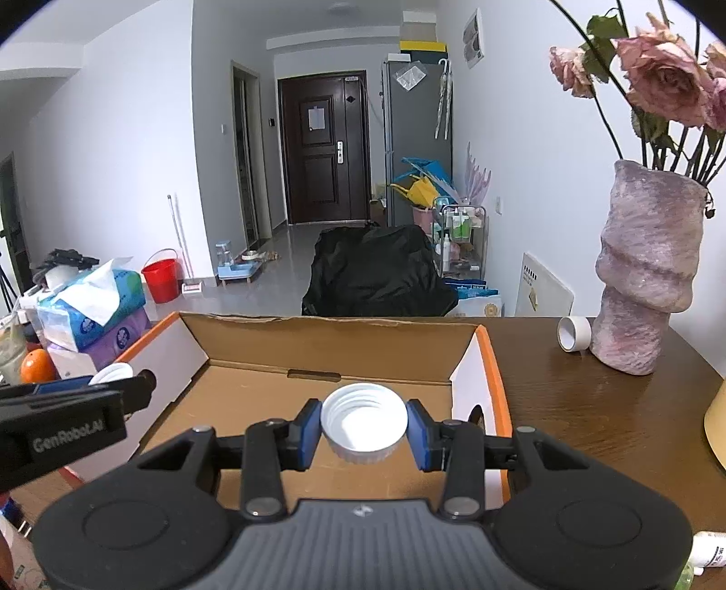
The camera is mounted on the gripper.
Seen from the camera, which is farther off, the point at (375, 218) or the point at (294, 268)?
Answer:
point at (375, 218)
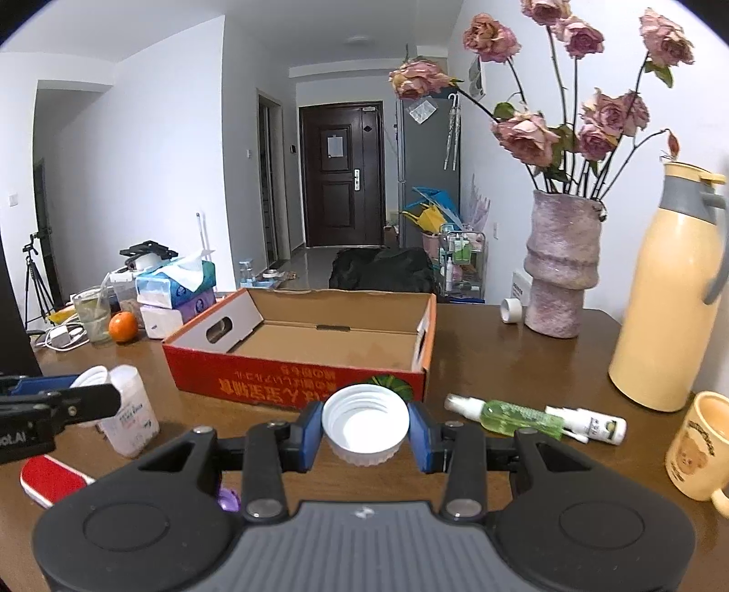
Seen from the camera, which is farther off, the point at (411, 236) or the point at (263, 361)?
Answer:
point at (411, 236)
